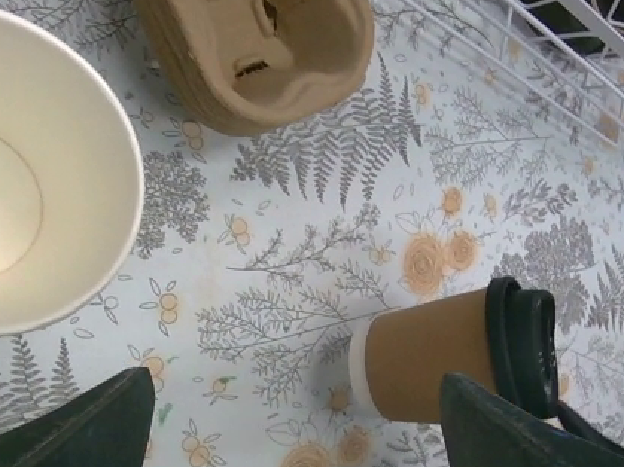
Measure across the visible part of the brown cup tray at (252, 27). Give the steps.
Real size ≈ 11.0 cm
Edges: (152, 45), (373, 45)
Size in the image = 373 − 152 = 221 px
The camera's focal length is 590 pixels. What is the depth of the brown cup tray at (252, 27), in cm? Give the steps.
Distance = focal length × real size ÷ size in the image = 590 × 11.0 ÷ 221 = 29.4 cm
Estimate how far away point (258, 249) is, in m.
0.350
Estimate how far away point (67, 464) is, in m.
0.097
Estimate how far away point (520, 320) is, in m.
0.294
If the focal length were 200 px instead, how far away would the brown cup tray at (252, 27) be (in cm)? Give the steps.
Distance = focal length × real size ÷ size in the image = 200 × 11.0 ÷ 221 = 10.0 cm
